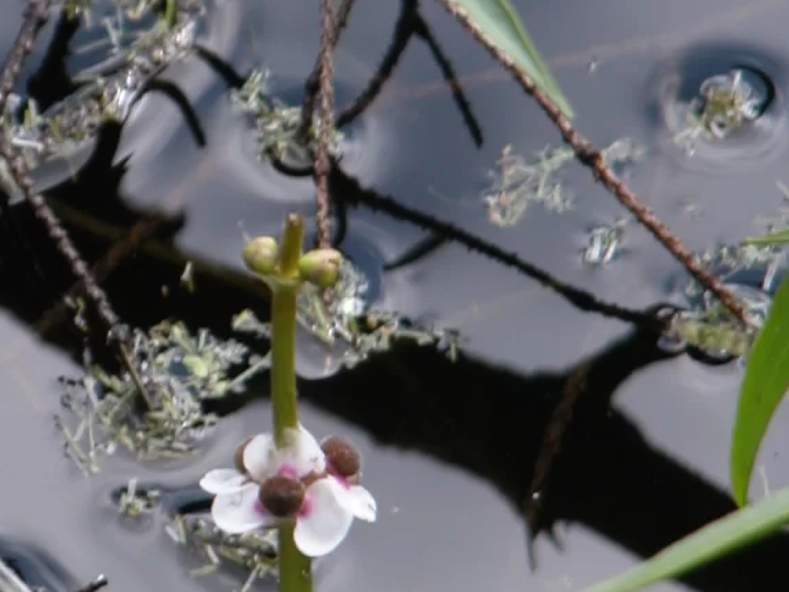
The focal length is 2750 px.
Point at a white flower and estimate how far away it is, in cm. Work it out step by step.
Pixel: (291, 489)
Edges: (198, 485), (373, 497)
Size in the image = sqrt((373 - 198)^2 + (497 - 485)^2) = 175 px
Actual size: about 2.4 cm
Depth = focal length * actual size / size in the image = 2750 * 2.4 / 175 = 37.7 cm
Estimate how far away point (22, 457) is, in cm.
50.9
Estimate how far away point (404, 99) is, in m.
0.563
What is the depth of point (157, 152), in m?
0.557
